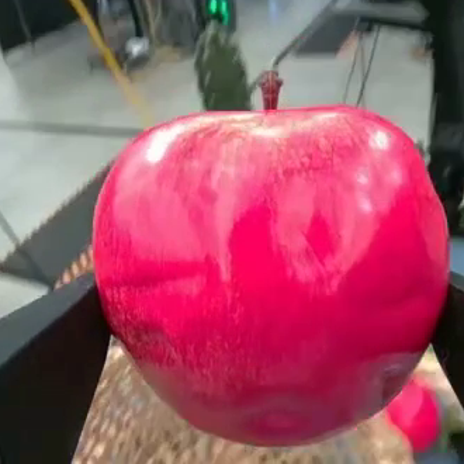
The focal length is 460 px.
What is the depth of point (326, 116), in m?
0.090
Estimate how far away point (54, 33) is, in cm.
546.5
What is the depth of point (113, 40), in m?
4.992
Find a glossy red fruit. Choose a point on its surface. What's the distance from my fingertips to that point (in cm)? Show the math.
Where the fingertips would meet: pixel (268, 294), depth ≈ 11.0 cm
Glossy red fruit: pixel (270, 225), depth ≈ 7.7 cm
Forward = object depth - fingertip depth = 7.7 - 11.0 = -3.3 cm
Right of the fingertips ≈ -0.3 cm
Down from the fingertips ≈ -1.7 cm
Distance = √(forward² + right² + down²) = √((-3.3)² + (-0.3)² + (-1.7)²) = 3.7 cm
